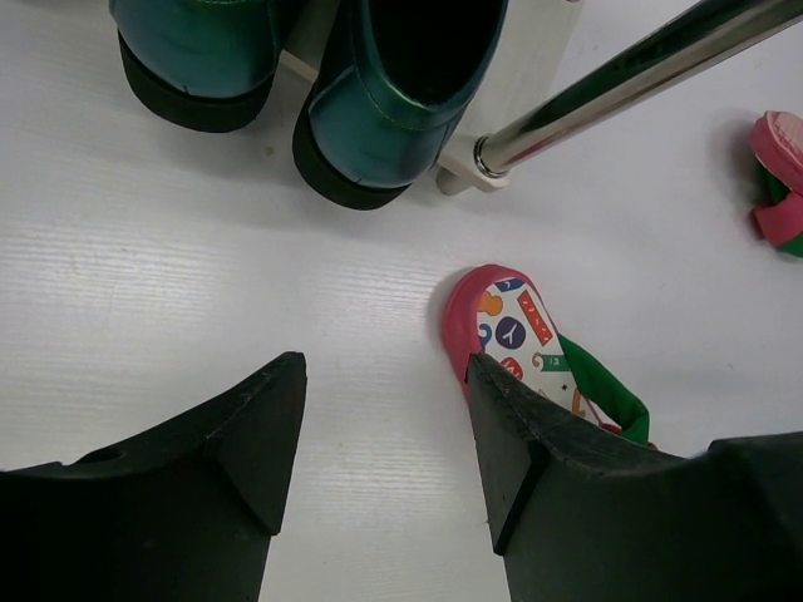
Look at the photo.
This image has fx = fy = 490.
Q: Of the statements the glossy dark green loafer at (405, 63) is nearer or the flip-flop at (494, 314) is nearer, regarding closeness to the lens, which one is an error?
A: the flip-flop is nearer
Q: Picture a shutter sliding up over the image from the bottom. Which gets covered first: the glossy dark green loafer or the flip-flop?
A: the flip-flop
